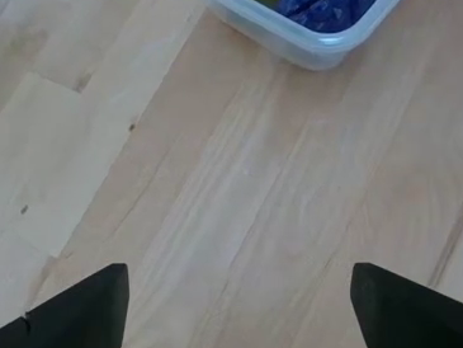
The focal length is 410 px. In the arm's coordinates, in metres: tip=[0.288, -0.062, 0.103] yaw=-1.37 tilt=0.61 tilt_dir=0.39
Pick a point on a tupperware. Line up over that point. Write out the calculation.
Tupperware: at (305, 13)
Where the gripper would land: (253, 300)
Gap right in the image ≈ 0.030 m
Gap up in the image ≈ 0.137 m
Image right, in the arm's axes = (cos(yaw), sin(yaw)) = (cos(-1.37), sin(-1.37)) = (0.199, -0.980)
Image up, in the arm's axes = (-sin(yaw), cos(yaw)) = (0.980, 0.199)
Move = gap right × image right + gap up × image up = 0.030 × (0.199, -0.980) + 0.137 × (0.980, 0.199) = (0.140, -0.002) m
Target = tip + move = (0.288, -0.062) + (0.140, -0.002) = (0.428, -0.064) m
Distance to move = √(0.140² + (-0.002)²) = 0.140 m
Lined up to begin with (within 0.02 m)? 0.140 ≥ 0.02, so no
